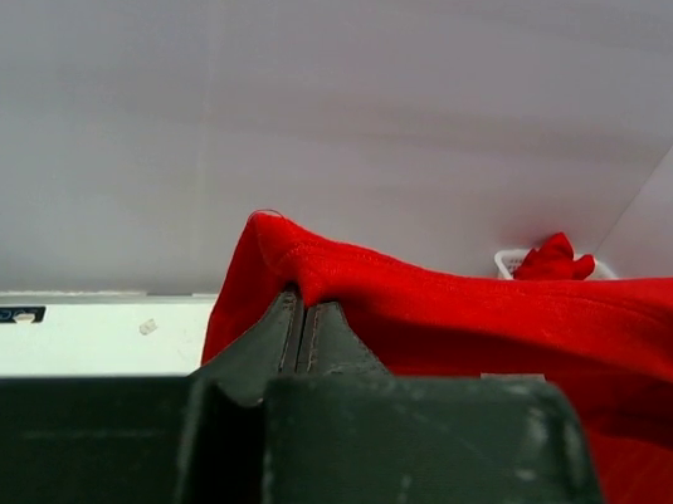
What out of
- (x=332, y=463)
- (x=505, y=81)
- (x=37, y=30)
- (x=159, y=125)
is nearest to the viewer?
(x=332, y=463)

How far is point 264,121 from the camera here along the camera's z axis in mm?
690

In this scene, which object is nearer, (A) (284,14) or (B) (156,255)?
(A) (284,14)

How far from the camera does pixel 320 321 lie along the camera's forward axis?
11.0 cm

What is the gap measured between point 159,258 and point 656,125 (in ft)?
2.901

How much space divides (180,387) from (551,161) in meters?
0.926

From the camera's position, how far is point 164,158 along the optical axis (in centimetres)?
69.2

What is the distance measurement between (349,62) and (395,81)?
75 millimetres

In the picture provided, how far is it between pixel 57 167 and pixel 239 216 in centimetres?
26.6

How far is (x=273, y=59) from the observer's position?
0.636 m

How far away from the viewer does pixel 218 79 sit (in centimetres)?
63.7

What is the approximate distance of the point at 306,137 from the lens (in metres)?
0.722

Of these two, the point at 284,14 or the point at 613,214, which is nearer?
the point at 284,14

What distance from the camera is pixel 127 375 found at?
0.701m

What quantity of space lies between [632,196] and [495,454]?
1.103 metres

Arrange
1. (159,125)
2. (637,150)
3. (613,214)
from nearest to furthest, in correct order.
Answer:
(159,125), (637,150), (613,214)

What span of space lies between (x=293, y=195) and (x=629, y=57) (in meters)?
0.564

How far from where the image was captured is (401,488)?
31mm

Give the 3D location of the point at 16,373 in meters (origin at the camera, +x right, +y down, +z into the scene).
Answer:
(-0.435, 0.166, 0.663)

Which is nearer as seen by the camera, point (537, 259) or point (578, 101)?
point (578, 101)

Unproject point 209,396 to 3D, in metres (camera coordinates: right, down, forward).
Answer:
(-0.011, 0.012, 0.042)

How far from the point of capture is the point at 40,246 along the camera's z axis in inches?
29.05

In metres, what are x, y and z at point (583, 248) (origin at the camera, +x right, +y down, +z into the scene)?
(0.518, -0.008, 1.040)
